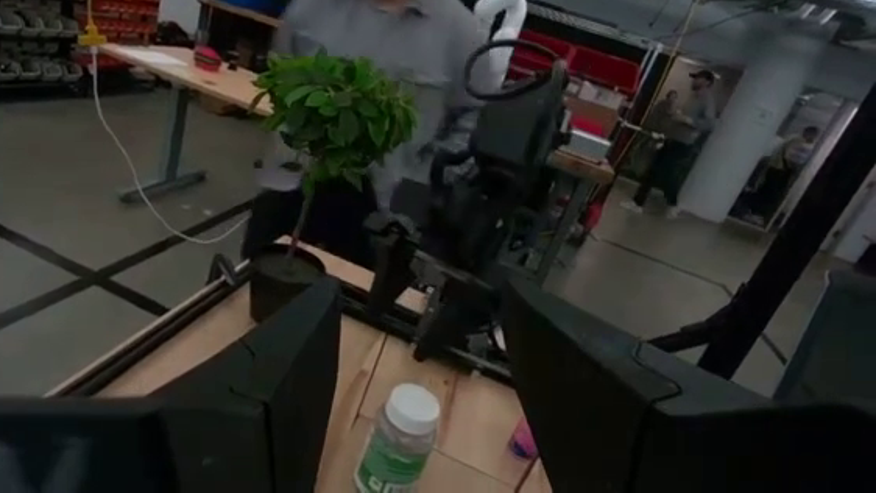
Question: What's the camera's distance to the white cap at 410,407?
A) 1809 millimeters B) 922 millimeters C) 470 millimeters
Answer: C)

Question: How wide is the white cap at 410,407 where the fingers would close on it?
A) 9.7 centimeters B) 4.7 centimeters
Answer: B)

